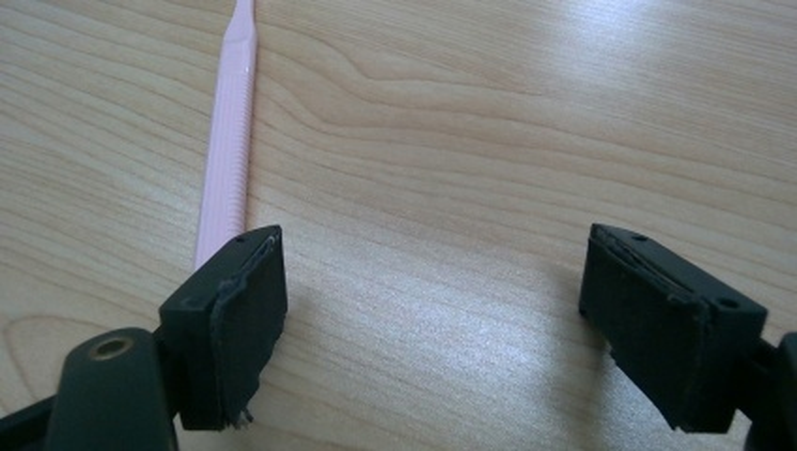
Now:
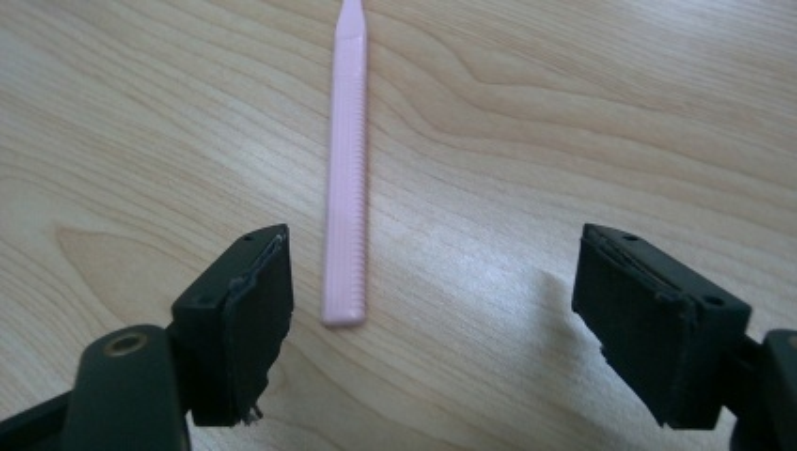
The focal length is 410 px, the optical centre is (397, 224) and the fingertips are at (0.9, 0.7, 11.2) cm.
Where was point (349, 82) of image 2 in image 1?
[233, 79]
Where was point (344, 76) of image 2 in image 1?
[229, 74]
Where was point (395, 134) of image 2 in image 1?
[283, 128]
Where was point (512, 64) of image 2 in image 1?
[399, 63]
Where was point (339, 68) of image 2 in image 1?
[224, 68]
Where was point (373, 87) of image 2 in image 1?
[261, 87]
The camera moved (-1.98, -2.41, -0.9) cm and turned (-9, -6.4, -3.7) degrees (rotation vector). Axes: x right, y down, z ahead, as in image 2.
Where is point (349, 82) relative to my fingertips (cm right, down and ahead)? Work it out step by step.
Match in image 1: (233, 79)
Lens distortion: small
With the camera's turn undone = (233, 79) rotated by (9, 6.4, 3.7) degrees = (286, -1)
Parallax in y = -1 - 82 = -83 px
Pixels from centre = -1 - 224 = -225 px
Depth = (focal length × move down - pixels from centre × move ahead) / parallax = (410 × (-2.41) - (-225) × (-0.9)) / (-83) = (-988.1 - 202.5) / (-83) = -1190.6 / (-83) = 14.3 cm
Right of the camera = (x - centre x) × depth / focal length = (349 - 397) × 14.3 / 410 = -1.7 cm
Down from the camera = (y - centre y) × depth / focal length = (82 - 224) × 14.3 / 410 = -5.0 cm
Offset = (right, down, depth) - fingertips = (-1.7, -5.0, 14.3) - (0.9, 0.7, 11.2) = (-2.6, -5.7, 3.1) cm
Would closing now pinch that exact spot? no
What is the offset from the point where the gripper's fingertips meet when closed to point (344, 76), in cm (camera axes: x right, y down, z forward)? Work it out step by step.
Match in image 1: (229, 74)
Lens distortion: small
With the camera's turn undone = (229, 74) rotated by (9, 6.4, 3.7) degrees = (282, -6)
Parallax in y = -6 - 76 = -82 px
Pixels from centre = -6 - 224 = -230 px
Depth = (focal length × move down - pixels from centre × move ahead) / parallax = (410 × (-2.41) - (-230) × (-0.9)) / (-82) = (-988.1 - 207) / (-82) = -1195.1 / (-82) = 14.6 cm
Right of the camera = (x - centre x) × depth / focal length = (344 - 397) × 14.6 / 410 = -1.9 cm
Down from the camera = (y - centre y) × depth / focal length = (76 - 224) × 14.6 / 410 = -5.3 cm
Offset = (right, down, depth) - fingertips = (-1.9, -5.3, 14.6) - (0.9, 0.7, 11.2) = (-2.8, -6.0, 3.4) cm
Would closing now pinch that exact spot? no
